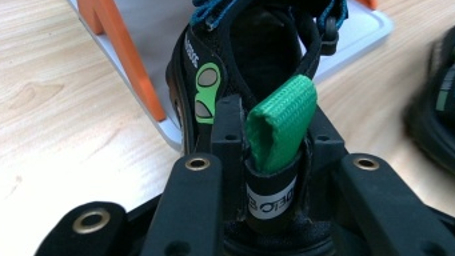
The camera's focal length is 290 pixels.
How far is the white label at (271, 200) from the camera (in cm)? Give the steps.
Real size ≈ 1.4 cm
Opposite edges: (248, 204), (293, 197)
Apparent size = √((293 − 248)² + (204 − 197)²) = 46 px
Depth = focal length × real size / apparent size = 290 × 1.4 / 46 = 8.8 cm
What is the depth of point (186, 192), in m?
0.067
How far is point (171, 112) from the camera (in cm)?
20.4
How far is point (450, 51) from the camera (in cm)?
23.0
